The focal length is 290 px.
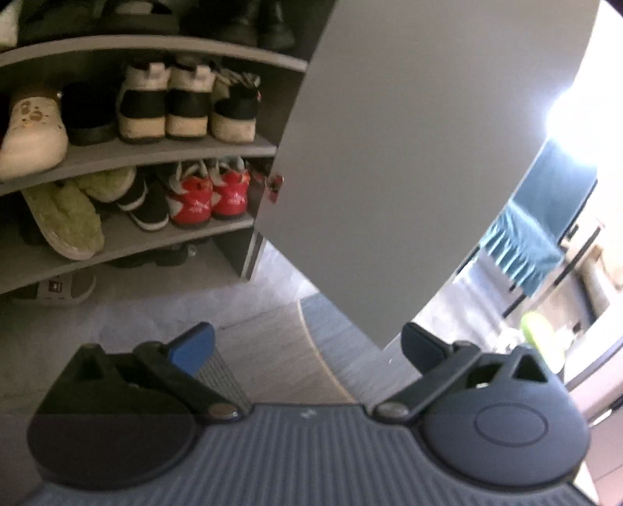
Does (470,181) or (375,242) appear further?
(375,242)

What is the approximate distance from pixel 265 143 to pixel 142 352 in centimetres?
50.6

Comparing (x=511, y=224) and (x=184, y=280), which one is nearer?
(x=184, y=280)

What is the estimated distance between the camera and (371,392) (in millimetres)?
610

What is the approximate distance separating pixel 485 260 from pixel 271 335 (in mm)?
1403

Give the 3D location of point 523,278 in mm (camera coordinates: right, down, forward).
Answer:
(934, 80, 1029)

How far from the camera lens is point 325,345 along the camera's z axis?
0.671m

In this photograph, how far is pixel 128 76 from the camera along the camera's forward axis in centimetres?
31.5

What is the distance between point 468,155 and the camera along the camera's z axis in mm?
322

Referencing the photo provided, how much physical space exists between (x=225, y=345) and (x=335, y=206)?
0.351m

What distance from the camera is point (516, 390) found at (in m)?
0.057

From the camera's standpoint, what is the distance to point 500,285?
52.64 inches

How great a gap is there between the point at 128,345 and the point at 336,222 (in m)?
0.471

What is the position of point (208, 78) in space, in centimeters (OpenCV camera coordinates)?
(-16.2, -28.6, 37.1)

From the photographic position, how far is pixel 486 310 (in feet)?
3.672

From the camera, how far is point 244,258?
27.99 inches

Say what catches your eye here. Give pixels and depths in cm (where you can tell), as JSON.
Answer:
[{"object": "shoe cabinet", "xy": [175, 150], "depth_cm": 39.3}, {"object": "slide sandal", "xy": [58, 290]}]

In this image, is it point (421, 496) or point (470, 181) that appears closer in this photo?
point (421, 496)
